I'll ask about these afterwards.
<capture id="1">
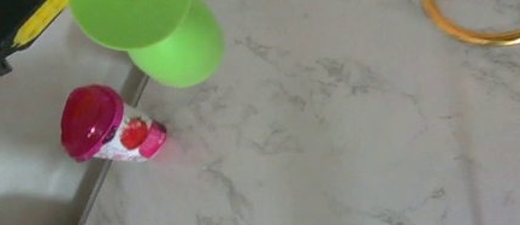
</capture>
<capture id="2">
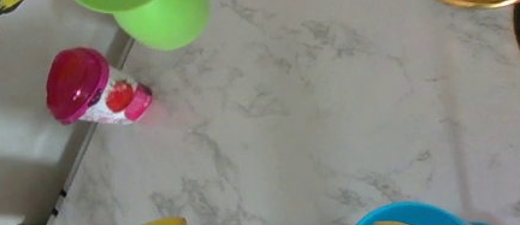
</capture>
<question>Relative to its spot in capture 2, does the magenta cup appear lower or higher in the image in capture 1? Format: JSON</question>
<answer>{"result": "lower"}</answer>
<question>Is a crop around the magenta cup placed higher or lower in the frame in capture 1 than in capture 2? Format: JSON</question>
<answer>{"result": "lower"}</answer>
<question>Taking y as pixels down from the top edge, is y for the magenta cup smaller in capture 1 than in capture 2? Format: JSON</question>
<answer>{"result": "no"}</answer>
